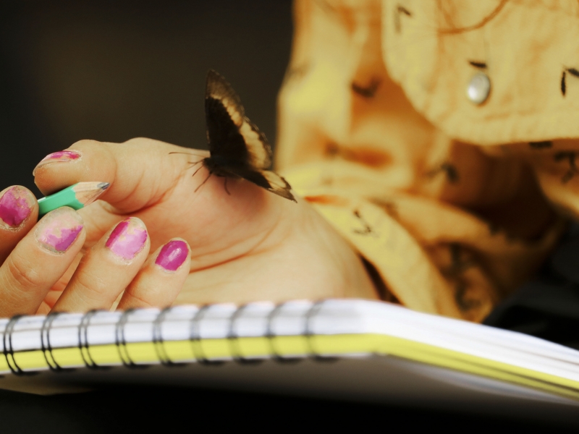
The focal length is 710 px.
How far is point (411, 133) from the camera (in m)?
0.37
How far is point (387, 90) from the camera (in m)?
0.37
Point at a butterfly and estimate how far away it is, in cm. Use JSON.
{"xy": [237, 140], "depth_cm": 24.8}
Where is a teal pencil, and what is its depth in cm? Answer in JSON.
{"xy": [72, 197], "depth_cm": 22.7}
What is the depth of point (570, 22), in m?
0.26
